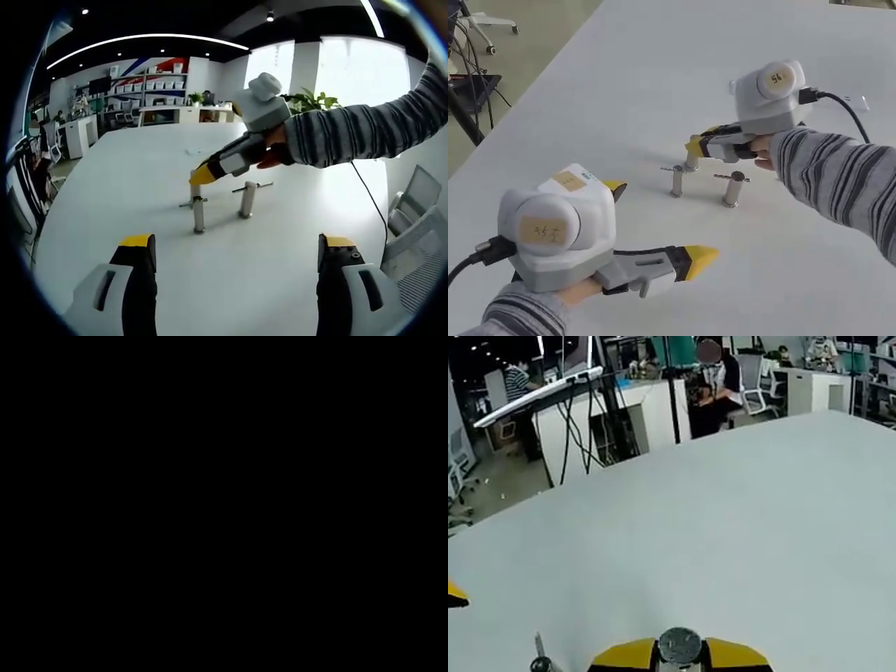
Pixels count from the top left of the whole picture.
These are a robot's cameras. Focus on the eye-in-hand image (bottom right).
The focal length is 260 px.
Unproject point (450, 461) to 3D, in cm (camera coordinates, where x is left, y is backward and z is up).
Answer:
(272.3, -232.1, 59.2)

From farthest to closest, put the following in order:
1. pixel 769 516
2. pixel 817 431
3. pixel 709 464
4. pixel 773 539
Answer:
pixel 817 431 > pixel 709 464 > pixel 769 516 > pixel 773 539

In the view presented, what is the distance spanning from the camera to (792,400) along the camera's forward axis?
2962 millimetres

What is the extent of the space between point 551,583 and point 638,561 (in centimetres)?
8.9

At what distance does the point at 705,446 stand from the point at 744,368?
86.76 inches

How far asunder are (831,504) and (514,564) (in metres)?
0.388

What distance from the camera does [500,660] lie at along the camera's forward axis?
15.2 centimetres

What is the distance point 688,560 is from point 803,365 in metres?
4.825

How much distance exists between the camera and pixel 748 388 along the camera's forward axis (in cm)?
222.1

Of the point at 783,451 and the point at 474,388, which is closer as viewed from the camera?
the point at 783,451

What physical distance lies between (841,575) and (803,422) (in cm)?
52.7

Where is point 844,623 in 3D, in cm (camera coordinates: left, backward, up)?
(-13.3, -15.1, -8.7)

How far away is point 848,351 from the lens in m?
2.759

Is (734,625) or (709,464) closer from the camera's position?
(734,625)

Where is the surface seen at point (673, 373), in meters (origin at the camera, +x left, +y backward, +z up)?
(-0.016, -1.549, 0.851)

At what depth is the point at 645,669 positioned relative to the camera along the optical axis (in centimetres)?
8.2

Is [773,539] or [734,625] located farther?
[773,539]

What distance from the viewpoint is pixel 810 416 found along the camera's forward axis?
65.2cm

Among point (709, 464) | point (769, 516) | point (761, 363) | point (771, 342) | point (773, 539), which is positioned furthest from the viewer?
point (771, 342)

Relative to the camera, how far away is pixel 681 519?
294 millimetres

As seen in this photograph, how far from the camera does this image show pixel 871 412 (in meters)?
3.426

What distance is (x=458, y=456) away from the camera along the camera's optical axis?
8.618 feet

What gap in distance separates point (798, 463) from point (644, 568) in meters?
0.305
